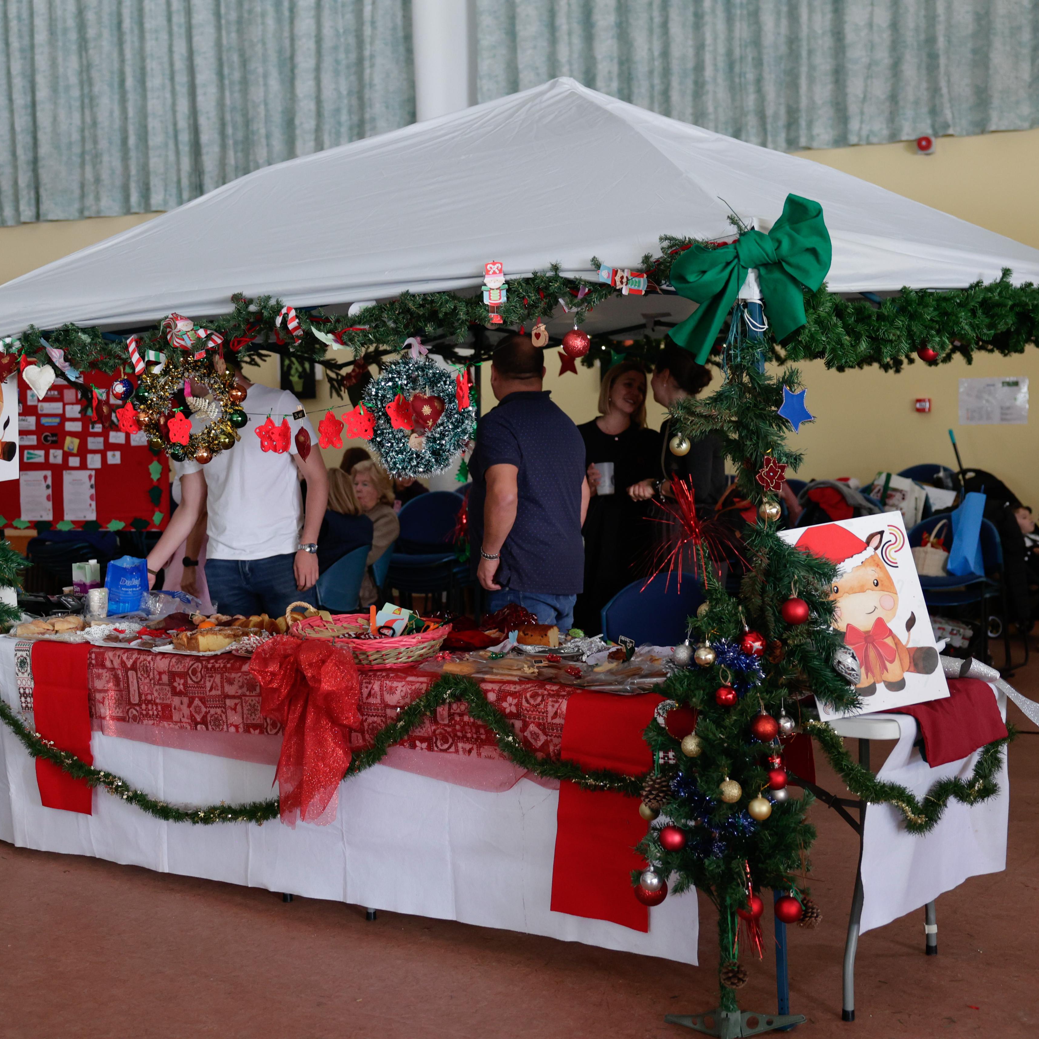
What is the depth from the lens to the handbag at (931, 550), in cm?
583.2
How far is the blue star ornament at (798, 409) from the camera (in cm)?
261.9
